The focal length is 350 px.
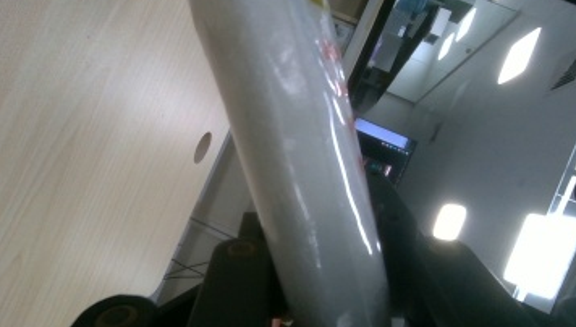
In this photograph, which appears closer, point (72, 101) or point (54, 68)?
point (54, 68)

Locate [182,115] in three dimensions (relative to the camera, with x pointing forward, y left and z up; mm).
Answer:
(408, 123, 55)

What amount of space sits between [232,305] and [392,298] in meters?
0.04

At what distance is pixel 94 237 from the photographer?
33.3 cm

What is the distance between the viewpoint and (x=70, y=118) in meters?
0.24

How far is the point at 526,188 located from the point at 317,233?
1.92m

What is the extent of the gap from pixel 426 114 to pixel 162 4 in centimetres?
289.4

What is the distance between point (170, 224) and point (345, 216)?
495mm

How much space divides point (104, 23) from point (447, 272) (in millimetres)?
256

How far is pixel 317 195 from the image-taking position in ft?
0.22

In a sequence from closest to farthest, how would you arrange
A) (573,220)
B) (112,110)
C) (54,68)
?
(54,68)
(112,110)
(573,220)

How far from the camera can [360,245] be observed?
69 mm

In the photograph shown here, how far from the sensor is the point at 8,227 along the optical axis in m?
0.23

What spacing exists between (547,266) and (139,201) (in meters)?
1.40

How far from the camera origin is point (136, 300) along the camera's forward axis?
63mm

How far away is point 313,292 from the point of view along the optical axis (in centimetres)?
6.9

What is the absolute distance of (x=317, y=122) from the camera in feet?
0.22

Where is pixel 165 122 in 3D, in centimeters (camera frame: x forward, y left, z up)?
(37.5, 13.0, 4.4)

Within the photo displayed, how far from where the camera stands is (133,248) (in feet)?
1.41

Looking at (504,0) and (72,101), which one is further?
(504,0)

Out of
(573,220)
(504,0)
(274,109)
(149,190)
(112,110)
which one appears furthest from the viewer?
(504,0)

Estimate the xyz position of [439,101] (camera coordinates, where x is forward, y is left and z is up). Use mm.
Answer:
(2832, -1219, 501)

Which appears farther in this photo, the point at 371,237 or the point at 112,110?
the point at 112,110
